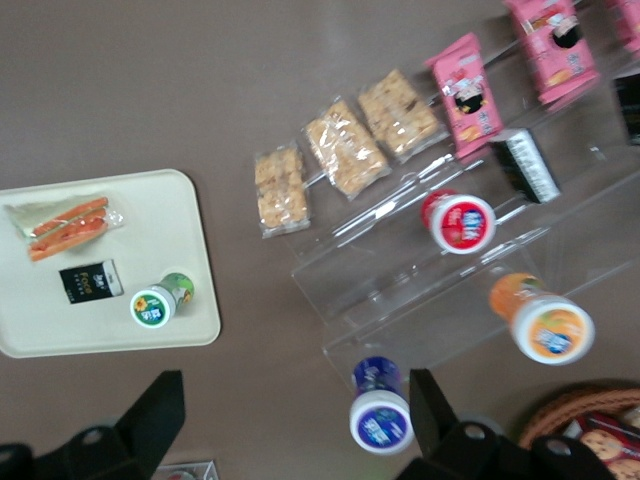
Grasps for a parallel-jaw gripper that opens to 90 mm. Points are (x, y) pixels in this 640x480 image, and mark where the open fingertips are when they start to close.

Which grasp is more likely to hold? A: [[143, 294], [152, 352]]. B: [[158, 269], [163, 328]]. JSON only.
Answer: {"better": "B", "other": "finger_hits_object"}

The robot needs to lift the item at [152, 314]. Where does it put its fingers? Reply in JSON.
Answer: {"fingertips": [[144, 279], [179, 321]]}

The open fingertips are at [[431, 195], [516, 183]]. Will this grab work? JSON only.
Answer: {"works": false, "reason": "finger_hits_object"}

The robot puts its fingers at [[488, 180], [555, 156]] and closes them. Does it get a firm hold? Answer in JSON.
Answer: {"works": true}

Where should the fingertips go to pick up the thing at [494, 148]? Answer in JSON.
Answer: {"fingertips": [[496, 178], [545, 153]]}

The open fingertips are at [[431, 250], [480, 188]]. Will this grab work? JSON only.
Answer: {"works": true}

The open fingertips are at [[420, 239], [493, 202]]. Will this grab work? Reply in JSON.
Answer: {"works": true}

